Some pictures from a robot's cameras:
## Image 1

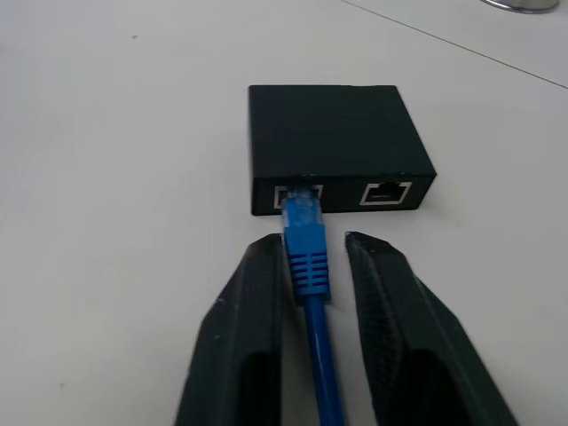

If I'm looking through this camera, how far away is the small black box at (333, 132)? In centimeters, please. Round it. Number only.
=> 12
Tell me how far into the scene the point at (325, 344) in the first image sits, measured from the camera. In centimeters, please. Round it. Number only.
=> 9
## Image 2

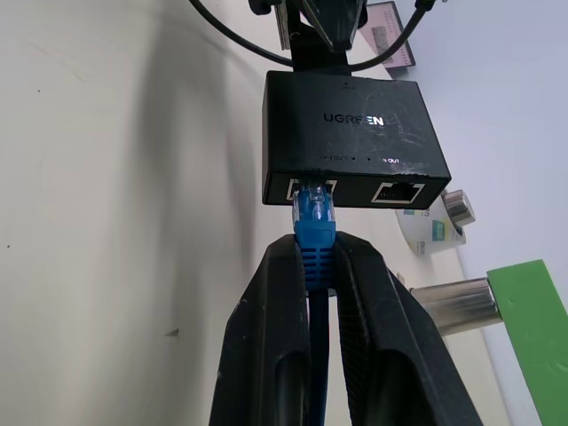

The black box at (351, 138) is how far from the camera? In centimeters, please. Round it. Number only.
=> 12
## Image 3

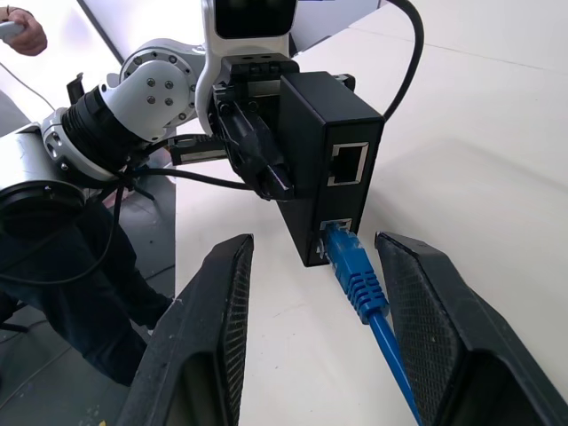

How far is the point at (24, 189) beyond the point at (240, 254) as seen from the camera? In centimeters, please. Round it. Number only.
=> 16
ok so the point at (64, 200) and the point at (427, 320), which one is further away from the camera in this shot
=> point at (64, 200)
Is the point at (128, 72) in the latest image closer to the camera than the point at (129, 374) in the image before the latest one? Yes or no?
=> no
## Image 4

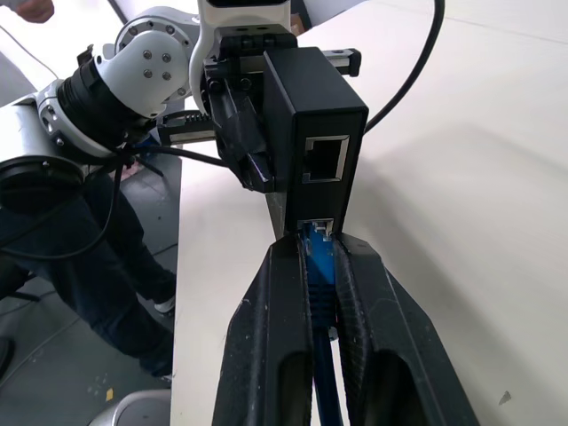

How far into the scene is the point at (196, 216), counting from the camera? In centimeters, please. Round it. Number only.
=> 32
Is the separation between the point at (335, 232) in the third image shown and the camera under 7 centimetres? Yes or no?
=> no
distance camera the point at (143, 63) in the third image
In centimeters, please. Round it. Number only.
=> 23
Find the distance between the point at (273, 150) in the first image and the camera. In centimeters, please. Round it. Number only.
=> 11
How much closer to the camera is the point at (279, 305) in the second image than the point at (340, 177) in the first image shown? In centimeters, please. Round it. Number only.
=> 4
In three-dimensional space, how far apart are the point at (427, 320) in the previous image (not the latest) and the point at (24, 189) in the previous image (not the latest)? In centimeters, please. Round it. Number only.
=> 28
